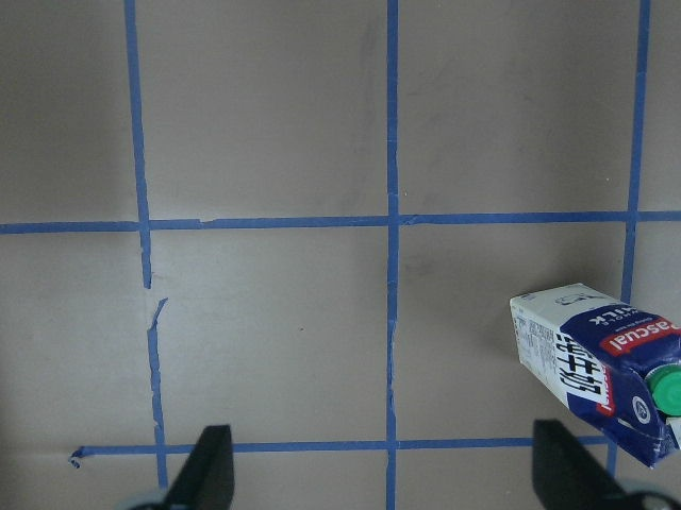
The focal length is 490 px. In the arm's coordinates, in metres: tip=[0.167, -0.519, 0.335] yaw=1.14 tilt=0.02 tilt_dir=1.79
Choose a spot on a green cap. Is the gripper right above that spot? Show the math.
Green cap: pixel (665, 377)
Spot straight below the gripper: (352, 283)
Offset right in the picture ≈ 0.196 m
Offset up in the picture ≈ -0.040 m
Picture right, in the arm's axes = (cos(yaw), sin(yaw)) = (cos(1.14), sin(1.14)) = (0.418, 0.909)
Picture up, in the arm's axes = (-sin(yaw), cos(yaw)) = (-0.909, 0.418)
Move = offset right × picture right + offset up × picture up = 0.196 × (0.418, 0.909) + (-0.040) × (-0.909, 0.418) = (0.118, 0.161) m
Goal = tip + move = (0.167, -0.519) + (0.118, 0.161) = (0.285, -0.358) m
Distance to move = √(0.118² + 0.161²) = 0.200 m
Lined up (within 0.02 m)? 0.200 ≥ 0.02, so no
